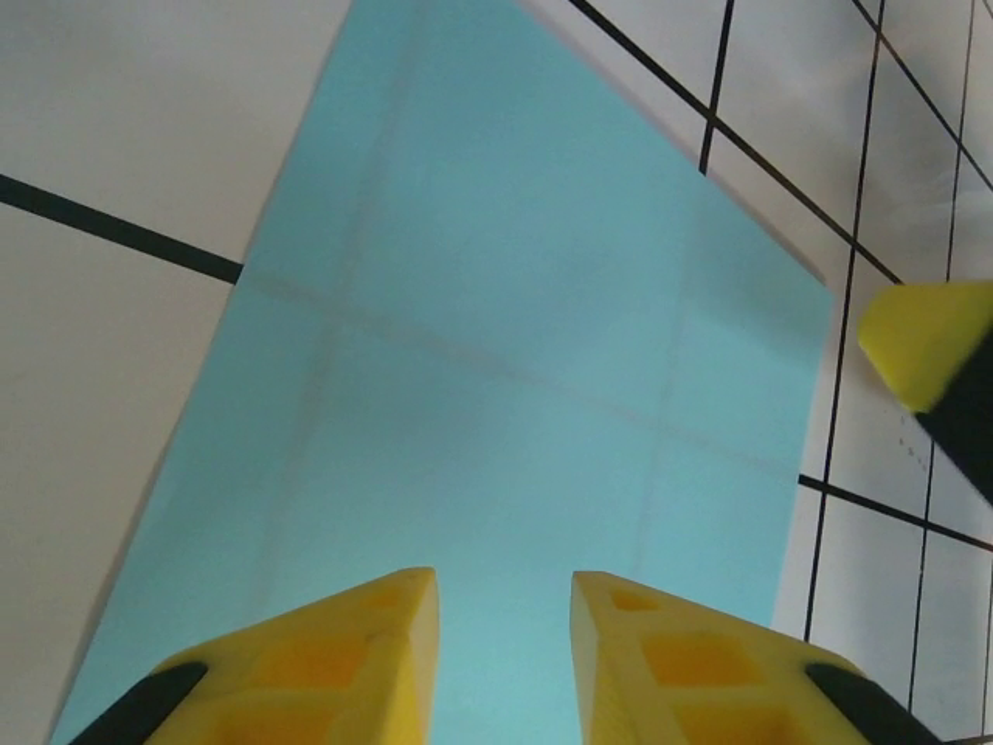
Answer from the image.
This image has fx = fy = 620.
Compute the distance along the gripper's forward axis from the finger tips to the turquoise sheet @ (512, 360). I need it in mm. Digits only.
62
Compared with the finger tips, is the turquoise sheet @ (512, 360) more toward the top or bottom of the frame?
Top
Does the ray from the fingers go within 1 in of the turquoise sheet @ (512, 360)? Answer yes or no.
Yes
